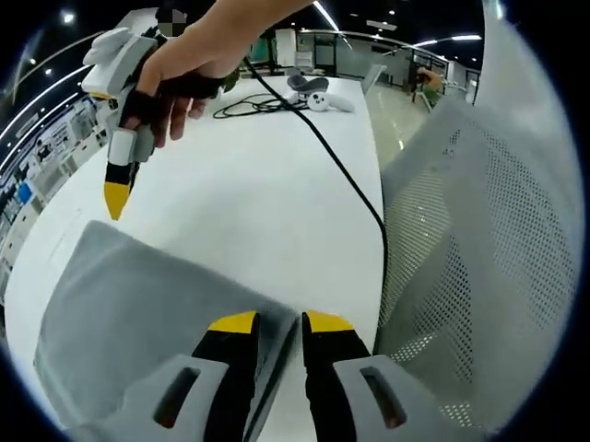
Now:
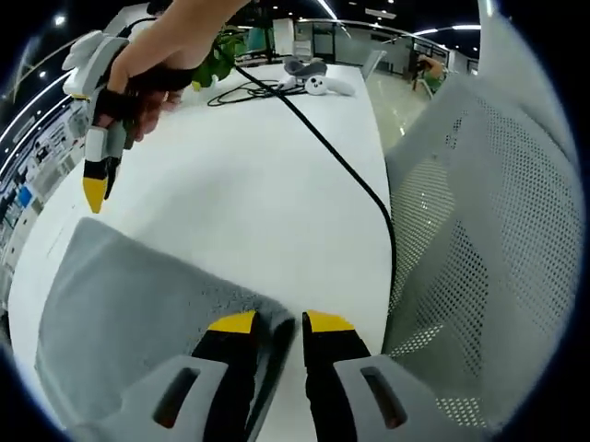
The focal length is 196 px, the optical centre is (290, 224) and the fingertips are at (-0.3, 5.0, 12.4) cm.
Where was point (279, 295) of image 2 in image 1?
[280, 296]
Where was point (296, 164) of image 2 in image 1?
[300, 179]
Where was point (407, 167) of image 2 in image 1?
[402, 183]
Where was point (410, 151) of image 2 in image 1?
[408, 166]
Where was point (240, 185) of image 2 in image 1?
[249, 198]
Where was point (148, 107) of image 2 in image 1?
[172, 113]
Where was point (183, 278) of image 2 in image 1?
[192, 280]
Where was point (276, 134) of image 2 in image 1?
[281, 151]
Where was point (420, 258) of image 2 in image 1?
[416, 268]
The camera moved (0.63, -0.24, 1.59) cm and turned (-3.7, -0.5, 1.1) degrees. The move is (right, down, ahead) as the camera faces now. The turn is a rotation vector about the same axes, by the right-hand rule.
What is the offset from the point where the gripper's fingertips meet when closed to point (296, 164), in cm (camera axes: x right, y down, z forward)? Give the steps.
Same point in image 1: (300, 179)
Lens distortion: small
With the camera's turn undone = (300, 179) rotated by (3.7, 0.5, -1.1) degrees = (301, 165)
Disparity in x = 301 - 296 = 5 px, too small to triangulate
Depth by eye ≈ 23.0 cm
Right of the camera ≈ 0.7 cm
Down from the camera ≈ -7.3 cm
Offset = (right, down, depth) - fingertips = (0.7, -7.3, 23.0) - (-0.3, 5.0, 12.4) = (1.0, -12.3, 10.6) cm
Would closing now pinch that exact spot? no
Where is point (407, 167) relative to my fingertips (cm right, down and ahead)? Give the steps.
Same point in image 1: (402, 183)
Lens distortion: too large to triangulate
Depth by eye ≈ 19.2 cm
Right of the camera ≈ 13.7 cm
Down from the camera ≈ -6.7 cm
Offset = (right, down, depth) - fingertips = (13.7, -6.7, 19.2) - (-0.3, 5.0, 12.4) = (14.0, -11.7, 6.8) cm
Would closing now pinch that exact spot? no
